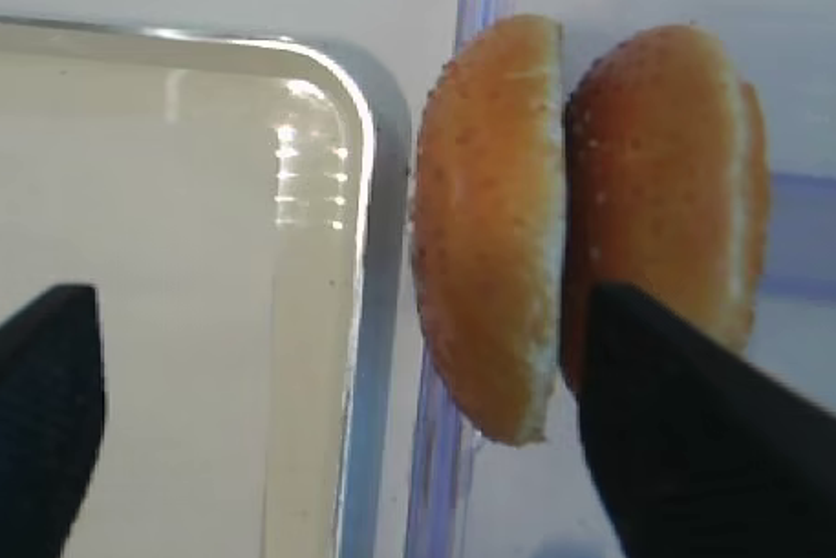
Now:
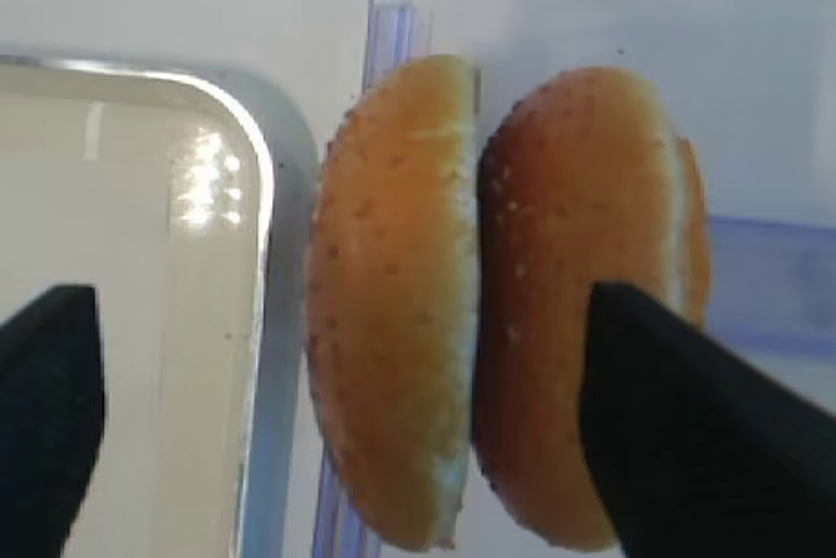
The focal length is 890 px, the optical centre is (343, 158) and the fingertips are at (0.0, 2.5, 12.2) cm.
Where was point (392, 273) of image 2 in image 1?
[490, 186]
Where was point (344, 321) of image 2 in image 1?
[448, 230]
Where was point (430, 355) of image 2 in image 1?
[524, 255]
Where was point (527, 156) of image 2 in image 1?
[606, 100]
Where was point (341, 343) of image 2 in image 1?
[446, 248]
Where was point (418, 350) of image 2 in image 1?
[513, 250]
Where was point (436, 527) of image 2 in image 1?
[528, 413]
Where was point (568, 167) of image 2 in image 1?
[642, 107]
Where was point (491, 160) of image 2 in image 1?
[573, 108]
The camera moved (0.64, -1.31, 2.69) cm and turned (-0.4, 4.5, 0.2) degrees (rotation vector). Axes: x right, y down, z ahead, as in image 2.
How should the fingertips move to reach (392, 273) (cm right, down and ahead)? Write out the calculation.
Match in image 1: (490, 186)
Lens distortion: small
Without the rotation = (490, 186) rotated by (0.4, -4.5, -0.2) degrees = (419, 179)
Disparity in y = 179 - 273 = -94 px
Pixels from centre = 179 - 158 = 21 px
Depth = (focal length × move down - pixels from centre × move ahead) / disparity = (890 × (-1.31) - 21 × 2.69) / (-94) = (-1165.9 - 56.49) / (-94) = -1222.39 / (-94) = 13.0 cm
Right of the camera = (x - centre x) × depth / focal length = (392 - 343) × 13.0 / 890 = 0.7 cm
Down from the camera = (y - centre y) × depth / focal length = (273 - 158) × 13.0 / 890 = 1.7 cm
Offset = (right, down, depth) - fingertips = (0.7, 1.7, 13.0) - (0.0, 2.5, 12.2) = (0.7, -0.8, 0.8) cm
If I closed now, would that point be between the fingertips? maybe
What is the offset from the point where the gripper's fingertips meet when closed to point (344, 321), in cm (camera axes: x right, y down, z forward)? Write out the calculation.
Match in image 1: (448, 230)
Lens distortion: small
Without the rotation = (448, 230) rotated by (0.4, -4.5, -0.2) degrees = (378, 223)
Disparity in y = 223 - 321 = -98 px
Pixels from centre = 223 - 158 = 65 px
Depth = (focal length × move down - pixels from centre × move ahead) / disparity = (890 × (-1.31) - 65 × 2.69) / (-98) = (-1165.9 - 174.85) / (-98) = -1340.75 / (-98) = 13.7 cm
Right of the camera = (x - centre x) × depth / focal length = (344 - 343) × 13.7 / 890 = 0.0 cm
Down from the camera = (y - centre y) × depth / focal length = (321 - 158) × 13.7 / 890 = 2.5 cm
Offset = (right, down, depth) - fingertips = (0.0, 2.5, 13.7) - (0.0, 2.5, 12.2) = (0.0, 0.0, 1.5) cm
If I closed now, would that point be between the fingertips? maybe
